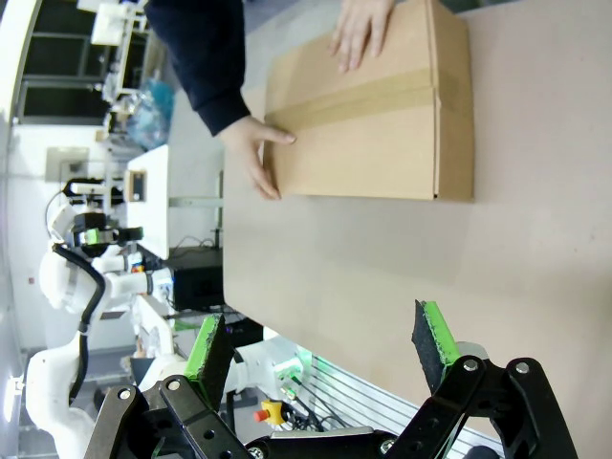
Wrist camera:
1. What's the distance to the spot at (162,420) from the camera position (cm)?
It's roughly 9.7 cm from the lens.
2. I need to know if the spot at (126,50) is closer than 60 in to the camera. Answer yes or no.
no
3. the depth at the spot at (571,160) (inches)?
Approximately 12.3 in.
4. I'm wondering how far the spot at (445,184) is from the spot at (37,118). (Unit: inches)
That's roughly 217.4 in.
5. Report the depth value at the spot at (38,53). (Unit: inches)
138.7 in, roughly.
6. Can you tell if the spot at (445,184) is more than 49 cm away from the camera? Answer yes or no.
no
